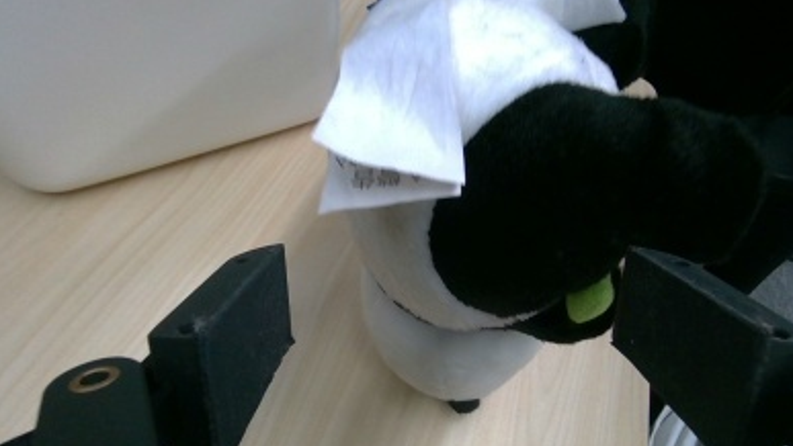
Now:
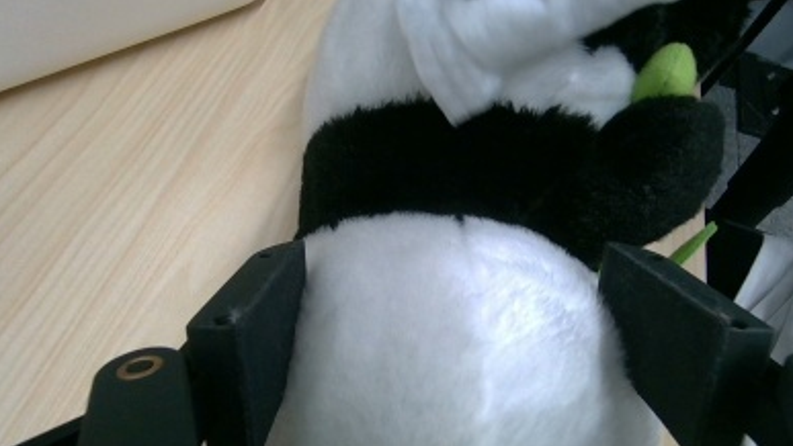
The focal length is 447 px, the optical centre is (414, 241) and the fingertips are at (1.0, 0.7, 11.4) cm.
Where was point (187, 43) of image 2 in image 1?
[264, 148]
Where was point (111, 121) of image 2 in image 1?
[206, 202]
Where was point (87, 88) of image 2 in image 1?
[188, 177]
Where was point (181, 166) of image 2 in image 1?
[256, 240]
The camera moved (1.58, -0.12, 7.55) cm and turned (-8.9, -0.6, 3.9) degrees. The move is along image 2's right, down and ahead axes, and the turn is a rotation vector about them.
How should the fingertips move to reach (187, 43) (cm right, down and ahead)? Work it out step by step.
Match in image 1: (264, 148)
Lens distortion: small
Without the rotation = (264, 148) rotated by (8.9, 0.6, -3.9) degrees = (254, 84)
Parallax in x = 254 − 187 = 67 px
Pixels from centre = 254 − 414 = -160 px
Depth = (focal length × move right − pixels from centre × move ahead) / parallax = (447 × 1.58 − (-160) × 7.55) / 67 = (706.26 − (-1208)) / 67 = 1914.26 / 67 = 28.6 cm
Right of the camera ≈ -14.6 cm
Down from the camera ≈ -12.9 cm
From the fingertips = (right, down, depth) − fingertips = (-14.6, -12.9, 28.6) − (1.0, 0.7, 11.4) = (-15.6, -13.6, 17.2) cm
If I closed now, would that point be between the fingertips? no
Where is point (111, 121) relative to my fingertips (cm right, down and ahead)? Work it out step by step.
Match in image 1: (206, 202)
Lens distortion: small
Without the rotation = (206, 202) rotated by (8.9, 0.6, -3.9) degrees = (202, 145)
Parallax in x = 202 − 111 = 91 px
Pixels from centre = 202 − 414 = -212 px
Depth = (focal length × move right − pixels from centre × move ahead) / parallax = (447 × 1.58 − (-212) × 7.55) / 91 = (706.26 − (-1600.6)) / 91 = 2306.86 / 91 = 25.4 cm
Right of the camera ≈ -17.4 cm
Down from the camera ≈ -6.9 cm
From the fingertips = (right, down, depth) − fingertips = (-17.4, -6.9, 25.4) − (1.0, 0.7, 11.4) = (-18.4, -7.6, 14.0) cm
If I closed now, would that point be between the fingertips? no
